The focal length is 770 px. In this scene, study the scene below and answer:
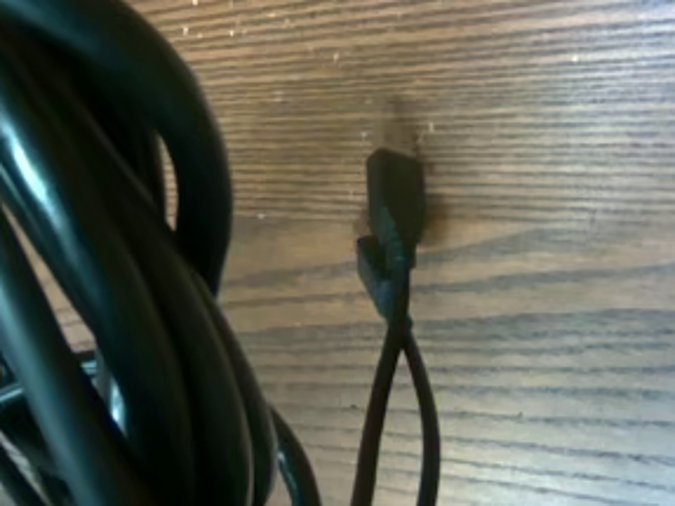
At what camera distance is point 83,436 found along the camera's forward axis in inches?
2.53

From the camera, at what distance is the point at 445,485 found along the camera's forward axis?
0.263 m

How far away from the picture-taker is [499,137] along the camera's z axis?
0.235 m

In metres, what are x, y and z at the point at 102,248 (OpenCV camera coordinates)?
(-0.020, 0.000, 0.064)

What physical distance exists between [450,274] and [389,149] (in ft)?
0.142

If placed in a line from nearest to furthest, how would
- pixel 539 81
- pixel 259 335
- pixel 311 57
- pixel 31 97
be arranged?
pixel 31 97 < pixel 539 81 < pixel 311 57 < pixel 259 335

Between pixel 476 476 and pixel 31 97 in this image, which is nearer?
pixel 31 97

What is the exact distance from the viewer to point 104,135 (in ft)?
0.215

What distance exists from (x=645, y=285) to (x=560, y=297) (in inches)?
0.85

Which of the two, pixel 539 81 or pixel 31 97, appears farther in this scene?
pixel 539 81

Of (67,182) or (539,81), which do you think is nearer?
(67,182)

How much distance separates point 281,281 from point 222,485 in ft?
0.667

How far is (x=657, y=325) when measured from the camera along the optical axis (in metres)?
0.226

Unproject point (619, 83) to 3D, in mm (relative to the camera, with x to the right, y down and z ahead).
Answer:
(71, -44, 219)

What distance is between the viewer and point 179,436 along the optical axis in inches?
2.80

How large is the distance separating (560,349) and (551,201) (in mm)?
43

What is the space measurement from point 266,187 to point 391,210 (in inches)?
2.19

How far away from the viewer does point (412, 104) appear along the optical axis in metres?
0.245

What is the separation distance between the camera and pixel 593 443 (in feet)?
0.784

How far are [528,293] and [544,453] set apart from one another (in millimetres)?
50

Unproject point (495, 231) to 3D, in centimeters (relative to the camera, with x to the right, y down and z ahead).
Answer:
(4.5, -0.6, 24.0)

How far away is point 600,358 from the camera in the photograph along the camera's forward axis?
0.766 ft

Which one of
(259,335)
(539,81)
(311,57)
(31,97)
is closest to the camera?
(31,97)
